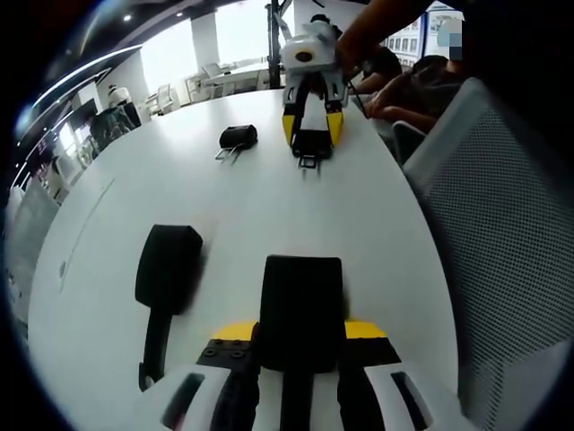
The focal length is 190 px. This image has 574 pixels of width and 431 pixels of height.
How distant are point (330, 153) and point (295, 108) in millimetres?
89

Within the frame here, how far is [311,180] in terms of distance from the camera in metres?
0.209

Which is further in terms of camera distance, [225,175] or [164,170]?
[164,170]

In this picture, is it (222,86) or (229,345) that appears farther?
(222,86)

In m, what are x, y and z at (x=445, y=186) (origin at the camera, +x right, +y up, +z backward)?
(0.179, 0.052, -0.174)

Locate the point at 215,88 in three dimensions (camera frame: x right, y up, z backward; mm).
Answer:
(-928, 1613, -1591)

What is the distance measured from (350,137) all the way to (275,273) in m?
0.256

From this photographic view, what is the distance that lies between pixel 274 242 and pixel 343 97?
0.724ft

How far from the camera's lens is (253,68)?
54.59 inches

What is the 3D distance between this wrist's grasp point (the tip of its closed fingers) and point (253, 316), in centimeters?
3.7

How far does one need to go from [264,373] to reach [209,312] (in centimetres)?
6.2

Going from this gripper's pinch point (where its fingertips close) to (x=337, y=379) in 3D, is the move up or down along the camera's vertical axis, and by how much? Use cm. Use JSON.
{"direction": "down", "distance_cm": 4.2}

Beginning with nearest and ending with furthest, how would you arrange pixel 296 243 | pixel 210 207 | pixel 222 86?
pixel 296 243 → pixel 210 207 → pixel 222 86

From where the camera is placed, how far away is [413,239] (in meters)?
0.158

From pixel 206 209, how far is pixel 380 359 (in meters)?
0.200

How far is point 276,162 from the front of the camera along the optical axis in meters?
0.233

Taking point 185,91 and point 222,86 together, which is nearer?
point 222,86

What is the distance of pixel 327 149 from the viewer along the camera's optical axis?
23.2 centimetres

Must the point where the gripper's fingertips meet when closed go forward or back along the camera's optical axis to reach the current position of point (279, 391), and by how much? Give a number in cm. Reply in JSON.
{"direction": "back", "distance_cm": 2.3}

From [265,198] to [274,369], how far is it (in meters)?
0.156

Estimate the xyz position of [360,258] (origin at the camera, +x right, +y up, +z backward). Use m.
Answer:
(0.052, -0.024, -0.150)

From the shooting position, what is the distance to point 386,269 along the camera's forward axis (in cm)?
14.3

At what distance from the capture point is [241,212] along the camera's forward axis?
0.184 m

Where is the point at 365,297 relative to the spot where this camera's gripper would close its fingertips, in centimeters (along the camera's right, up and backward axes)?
(4.8, 0.7, -1.5)

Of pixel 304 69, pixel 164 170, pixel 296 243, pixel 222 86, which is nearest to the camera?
pixel 296 243

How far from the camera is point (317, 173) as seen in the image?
8.47 inches

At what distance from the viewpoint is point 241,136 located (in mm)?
244
